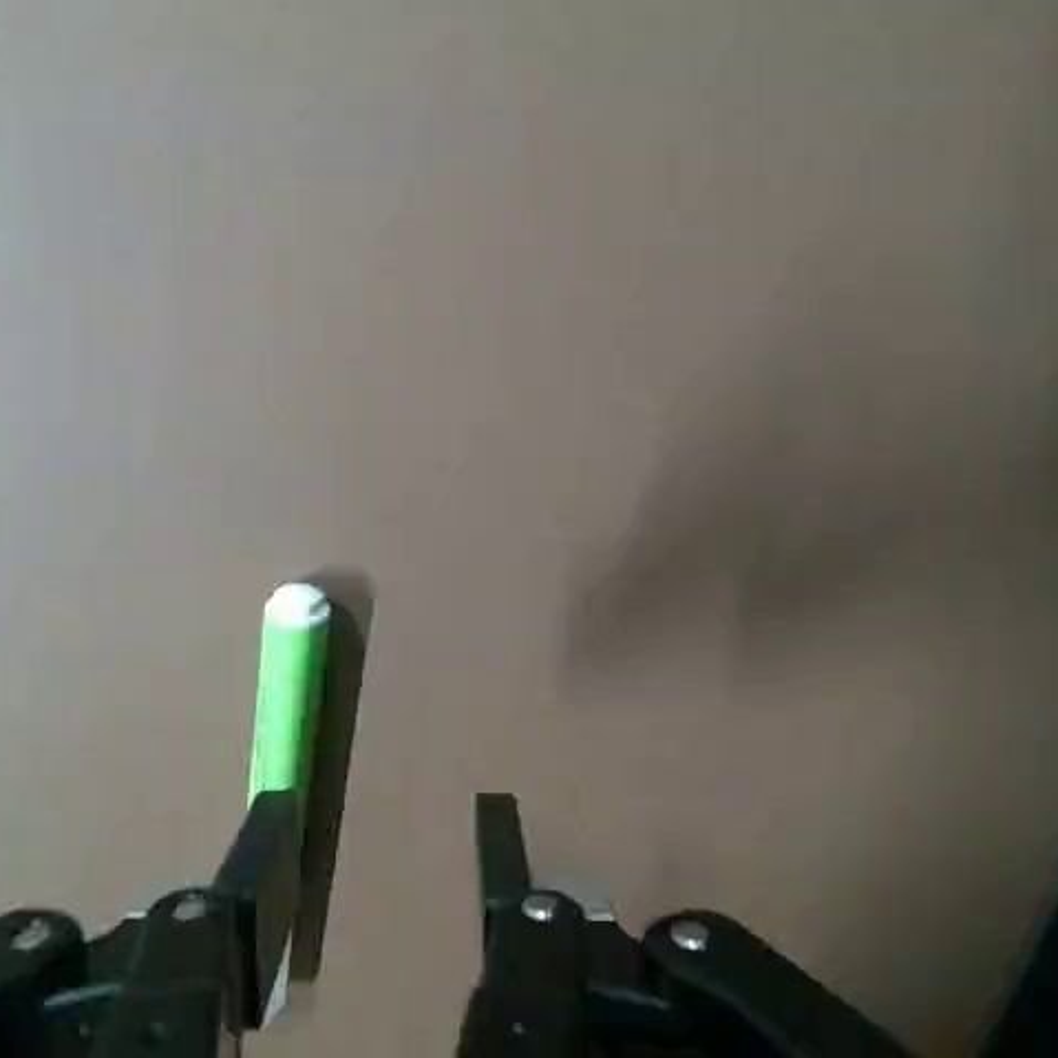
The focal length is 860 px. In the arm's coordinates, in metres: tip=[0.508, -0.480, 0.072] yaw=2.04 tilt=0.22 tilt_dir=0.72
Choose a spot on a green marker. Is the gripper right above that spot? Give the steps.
Green marker: at (290, 707)
Where the gripper would land: (388, 663)
Gap right in the image ≈ -0.024 m
Gap up in the image ≈ -0.005 m
Image right, in the arm's axes = (cos(yaw), sin(yaw)) = (cos(2.04), sin(2.04)) = (-0.452, 0.892)
Image up, in the arm's axes = (-sin(yaw), cos(yaw)) = (-0.892, -0.452)
Move = gap right × image right + gap up × image up = -0.024 × (-0.452, 0.892) + (-0.005) × (-0.892, -0.452) = (0.015, -0.019) m
Target = tip + move = (0.508, -0.480) + (0.015, -0.019) = (0.523, -0.499) m
Length of the move = √(0.015² + (-0.019)²) = 0.024 m
Lined up (within 0.02 m)? 0.024 ≥ 0.02, so no
